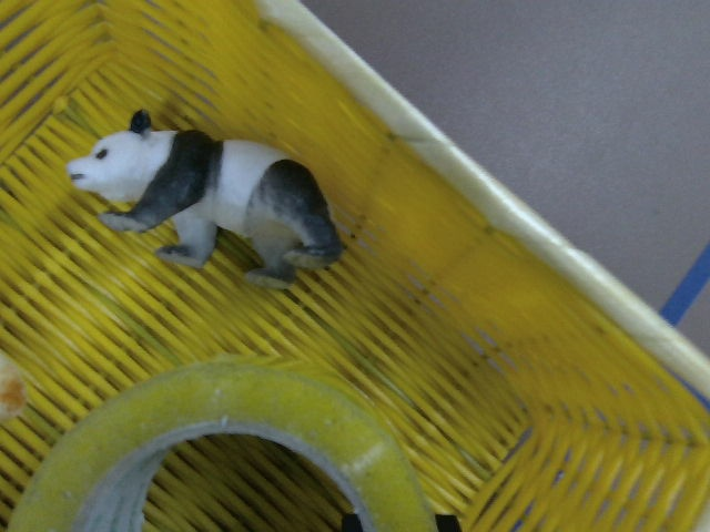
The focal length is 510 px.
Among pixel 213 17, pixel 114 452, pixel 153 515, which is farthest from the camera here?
pixel 153 515

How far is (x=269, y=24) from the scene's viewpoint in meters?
0.142

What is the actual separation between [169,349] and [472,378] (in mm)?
117

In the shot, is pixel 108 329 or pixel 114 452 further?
pixel 108 329

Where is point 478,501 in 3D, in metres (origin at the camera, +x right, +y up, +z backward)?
(0.047, -0.091, -0.197)

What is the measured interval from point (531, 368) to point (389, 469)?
0.083 meters

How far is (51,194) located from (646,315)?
20.4 cm

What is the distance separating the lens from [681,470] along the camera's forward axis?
15.2 centimetres

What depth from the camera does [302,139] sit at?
17.4 centimetres

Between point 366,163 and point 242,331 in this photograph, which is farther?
point 242,331

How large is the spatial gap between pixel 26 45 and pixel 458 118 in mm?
166

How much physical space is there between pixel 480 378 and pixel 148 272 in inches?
5.33

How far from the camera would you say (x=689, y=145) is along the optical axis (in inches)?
9.56

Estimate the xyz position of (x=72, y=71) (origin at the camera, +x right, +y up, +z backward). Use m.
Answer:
(-0.105, 0.072, -0.190)

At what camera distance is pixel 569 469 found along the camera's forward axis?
0.593 feet

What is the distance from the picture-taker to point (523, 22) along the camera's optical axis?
236 millimetres

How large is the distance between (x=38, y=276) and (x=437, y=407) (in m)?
0.158

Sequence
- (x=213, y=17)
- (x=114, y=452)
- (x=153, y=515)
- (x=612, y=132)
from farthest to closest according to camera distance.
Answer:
(x=612, y=132) > (x=153, y=515) > (x=213, y=17) > (x=114, y=452)

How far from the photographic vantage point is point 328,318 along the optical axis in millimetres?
199

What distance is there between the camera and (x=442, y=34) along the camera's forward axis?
0.230 metres

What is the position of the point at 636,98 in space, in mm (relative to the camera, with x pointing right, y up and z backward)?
(133, 79, -241)

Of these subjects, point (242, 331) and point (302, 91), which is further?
point (242, 331)

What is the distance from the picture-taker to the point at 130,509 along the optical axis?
0.498 ft
